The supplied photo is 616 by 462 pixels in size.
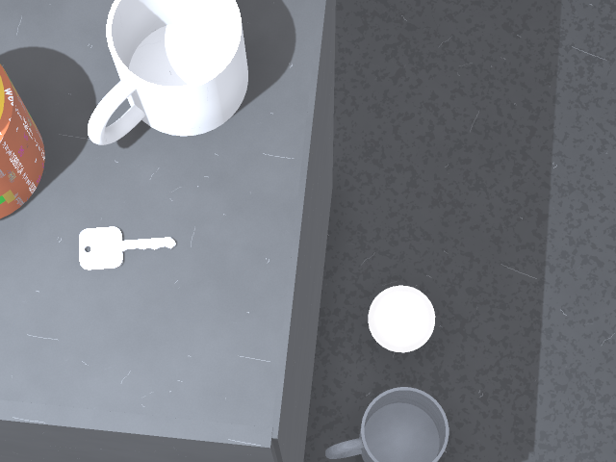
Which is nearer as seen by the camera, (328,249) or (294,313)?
(294,313)

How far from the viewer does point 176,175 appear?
87.3cm

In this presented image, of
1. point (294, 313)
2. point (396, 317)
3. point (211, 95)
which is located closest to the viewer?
point (211, 95)

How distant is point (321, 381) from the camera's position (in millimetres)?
1466

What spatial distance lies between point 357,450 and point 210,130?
2.036ft

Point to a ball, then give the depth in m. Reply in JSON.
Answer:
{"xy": [401, 319], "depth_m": 1.414}

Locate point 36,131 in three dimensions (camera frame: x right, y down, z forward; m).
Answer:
(-0.163, -0.060, 0.850)

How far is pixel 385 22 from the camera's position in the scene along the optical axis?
157.6 cm

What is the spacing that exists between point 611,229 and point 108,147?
772mm

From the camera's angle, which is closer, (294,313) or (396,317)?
(294,313)

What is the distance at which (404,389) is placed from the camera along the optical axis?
137.9cm

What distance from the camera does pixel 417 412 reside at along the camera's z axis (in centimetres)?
145.2

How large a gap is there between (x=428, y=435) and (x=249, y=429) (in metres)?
0.643

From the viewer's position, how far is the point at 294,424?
1.073 meters

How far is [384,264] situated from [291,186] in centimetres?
63.9

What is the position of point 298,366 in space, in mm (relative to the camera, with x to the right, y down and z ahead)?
(-7, 100, 1054)

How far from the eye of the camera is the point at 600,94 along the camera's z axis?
154.9cm

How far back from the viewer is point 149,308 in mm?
850
